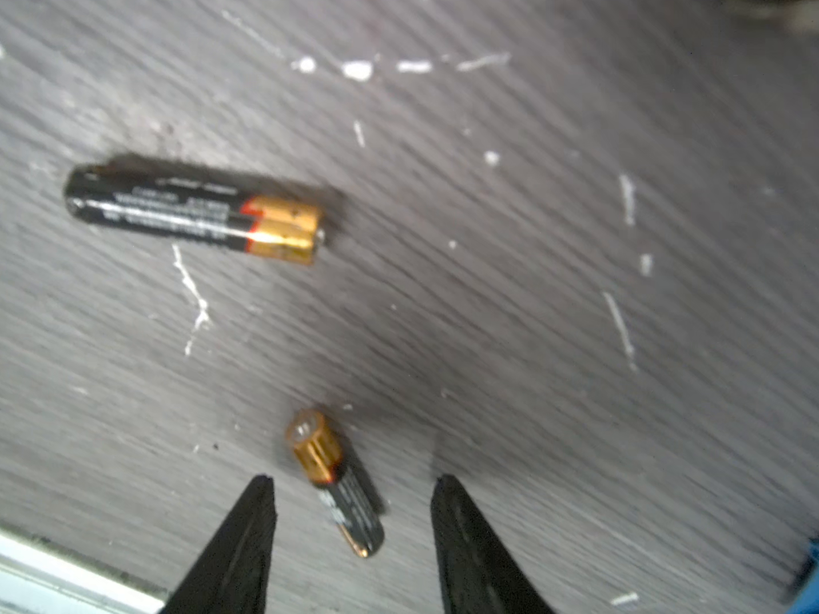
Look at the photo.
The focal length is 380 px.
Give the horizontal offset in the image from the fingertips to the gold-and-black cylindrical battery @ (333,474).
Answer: I'd say 0.4 cm left.
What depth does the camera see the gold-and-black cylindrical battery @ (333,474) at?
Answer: Approximately 9.1 cm.
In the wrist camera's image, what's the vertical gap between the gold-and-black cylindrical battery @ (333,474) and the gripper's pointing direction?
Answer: 0.7 cm up.
